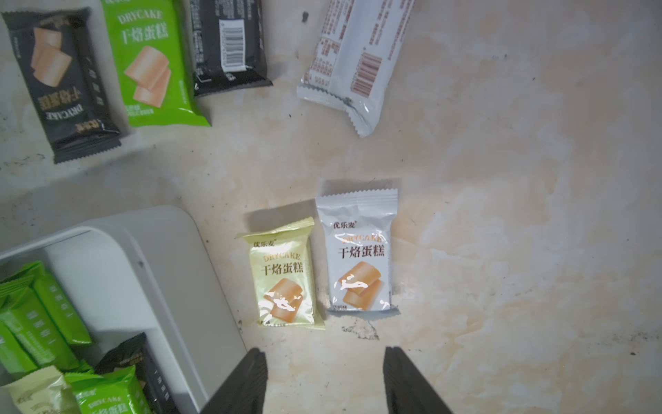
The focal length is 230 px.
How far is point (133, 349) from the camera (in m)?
0.20
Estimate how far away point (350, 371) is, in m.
0.20
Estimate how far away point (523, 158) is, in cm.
15.2
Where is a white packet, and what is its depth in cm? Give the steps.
Pixel: (354, 60)
Endpoints: (317, 46), (393, 70)
Size in pixels = sqrt((393 - 317)**2 + (70 - 46)**2) = 80 px
Real size ~ 4.7 cm
Depth = focal length * real size / size in pixels = 230 * 4.7 / 80 = 13.5 cm
